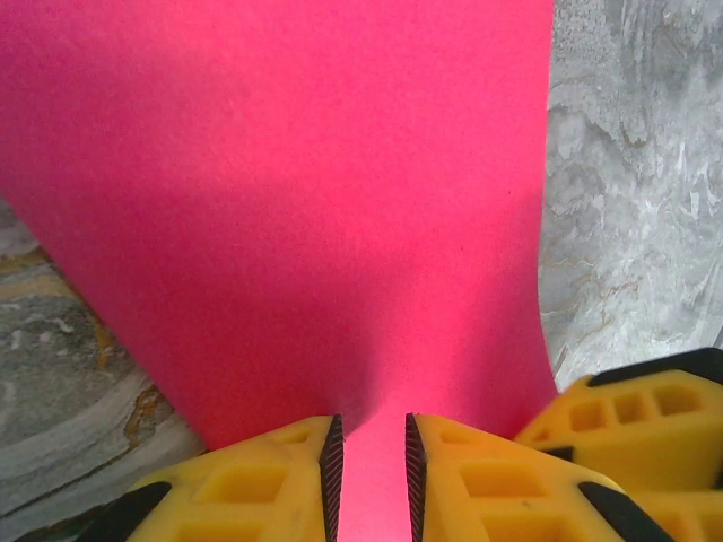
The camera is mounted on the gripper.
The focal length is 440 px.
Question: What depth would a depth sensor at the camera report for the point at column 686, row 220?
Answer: 314 mm.

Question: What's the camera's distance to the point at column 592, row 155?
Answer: 180 mm.

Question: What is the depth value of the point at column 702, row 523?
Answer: 100 mm.

